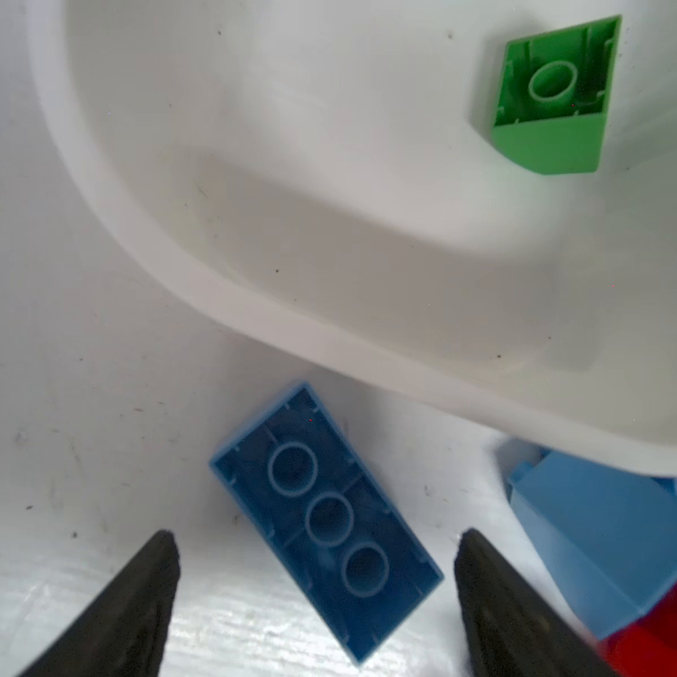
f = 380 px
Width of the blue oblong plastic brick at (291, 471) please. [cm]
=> 3.1 cm.
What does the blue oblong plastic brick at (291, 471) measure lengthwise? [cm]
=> 6.5 cm.
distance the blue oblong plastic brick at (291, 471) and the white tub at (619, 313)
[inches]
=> 4.3 in.
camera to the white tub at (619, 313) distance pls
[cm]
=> 11.9 cm.
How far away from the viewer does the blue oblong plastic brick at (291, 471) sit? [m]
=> 0.102 m.
